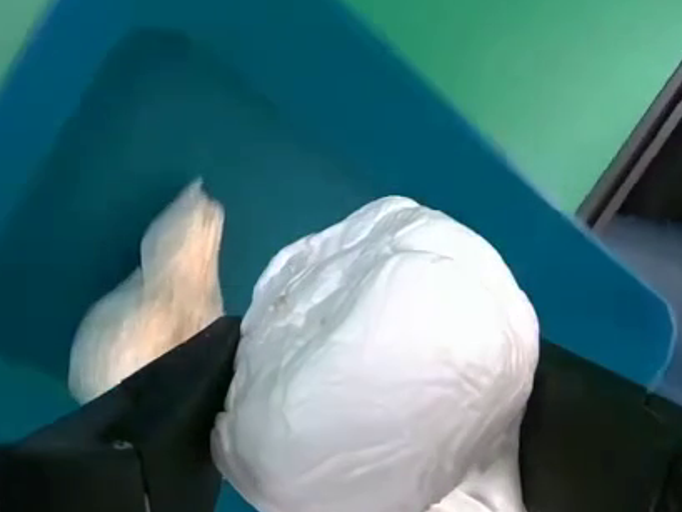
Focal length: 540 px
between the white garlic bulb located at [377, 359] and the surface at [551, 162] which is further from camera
the surface at [551, 162]
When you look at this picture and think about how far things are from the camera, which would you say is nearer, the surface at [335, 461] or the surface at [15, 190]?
the surface at [335, 461]
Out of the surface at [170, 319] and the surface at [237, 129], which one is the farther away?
the surface at [237, 129]
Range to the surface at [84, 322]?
~142 mm
